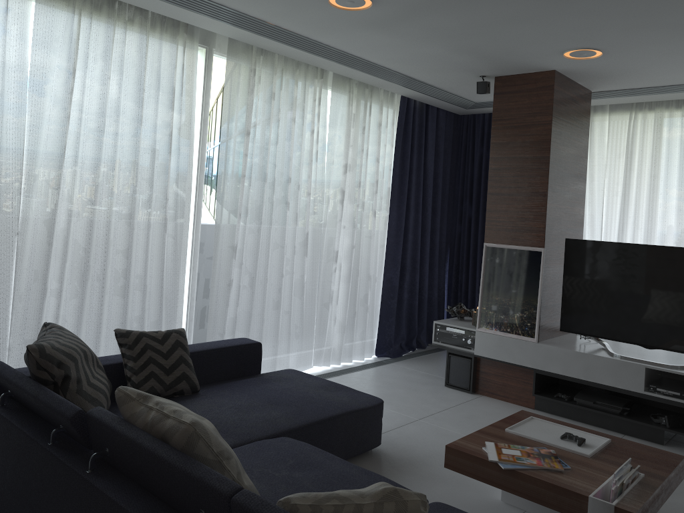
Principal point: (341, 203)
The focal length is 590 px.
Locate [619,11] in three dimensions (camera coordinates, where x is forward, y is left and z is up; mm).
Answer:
(3201, -1506, 1043)

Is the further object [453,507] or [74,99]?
[74,99]

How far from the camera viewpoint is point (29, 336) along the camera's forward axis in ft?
11.0

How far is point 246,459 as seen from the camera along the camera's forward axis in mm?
2426

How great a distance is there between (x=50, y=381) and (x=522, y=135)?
3619 millimetres

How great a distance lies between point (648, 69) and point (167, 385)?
3.86 metres

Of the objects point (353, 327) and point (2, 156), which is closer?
point (2, 156)

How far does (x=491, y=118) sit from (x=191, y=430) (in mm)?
5295

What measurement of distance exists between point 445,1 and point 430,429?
2.64m

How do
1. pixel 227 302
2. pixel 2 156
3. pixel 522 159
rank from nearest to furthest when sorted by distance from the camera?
pixel 2 156 → pixel 227 302 → pixel 522 159

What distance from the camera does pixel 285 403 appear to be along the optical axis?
314 cm

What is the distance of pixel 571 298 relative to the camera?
441cm

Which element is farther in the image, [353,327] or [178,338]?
[353,327]

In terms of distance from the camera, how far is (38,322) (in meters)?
3.36

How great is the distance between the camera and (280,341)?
4.78m

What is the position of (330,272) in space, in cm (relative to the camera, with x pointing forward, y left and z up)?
(513, 10, -59)

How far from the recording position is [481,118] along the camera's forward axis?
21.0 feet

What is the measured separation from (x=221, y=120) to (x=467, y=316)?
2.67m

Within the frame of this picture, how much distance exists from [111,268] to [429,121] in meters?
3.61

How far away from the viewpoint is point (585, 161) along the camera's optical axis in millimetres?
4986

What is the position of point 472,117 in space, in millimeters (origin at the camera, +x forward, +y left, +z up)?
(6452, -1428, 947)

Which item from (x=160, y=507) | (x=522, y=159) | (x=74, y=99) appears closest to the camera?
(x=160, y=507)

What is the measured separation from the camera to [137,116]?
12.3 ft
